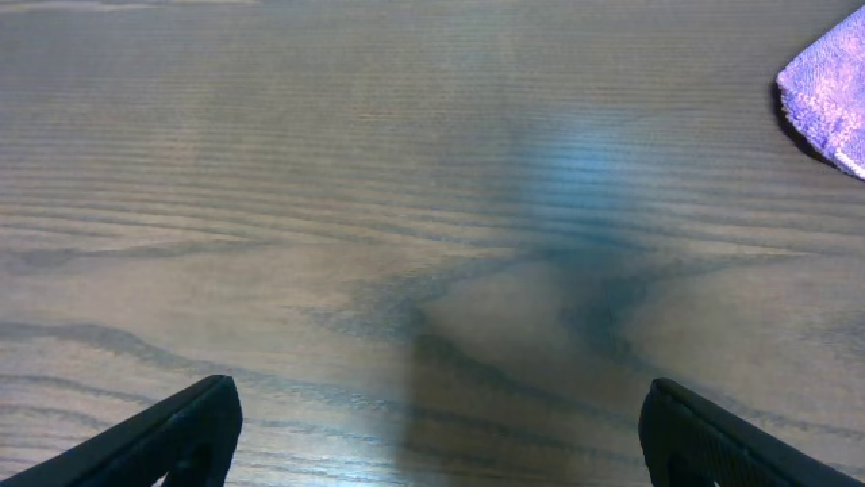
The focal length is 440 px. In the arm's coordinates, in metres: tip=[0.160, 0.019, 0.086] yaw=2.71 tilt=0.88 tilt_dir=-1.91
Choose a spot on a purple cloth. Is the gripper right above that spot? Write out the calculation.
Purple cloth: pixel (821, 80)
Spot straight below the gripper: (455, 418)
Gap right in the image ~ 0.190 m
Gap up in the image ~ 0.162 m
Image right, in the arm's axes = (cos(yaw), sin(yaw)) = (cos(2.71), sin(2.71)) = (-0.908, 0.418)
Image up, in the arm's axes = (-sin(yaw), cos(yaw)) = (-0.418, -0.908)
Move = gap right * image right + gap up * image up = 0.190 * (-0.908, 0.418) + 0.162 * (-0.418, -0.908) = (-0.240, -0.068) m
Target = tip + move = (0.160, 0.019) + (-0.240, -0.068) = (-0.080, -0.049) m
Length of the move = sqrt((-0.240)**2 + (-0.068)**2) = 0.249 m
Lined up (within 0.02 m)? 0.249 >= 0.02, so no
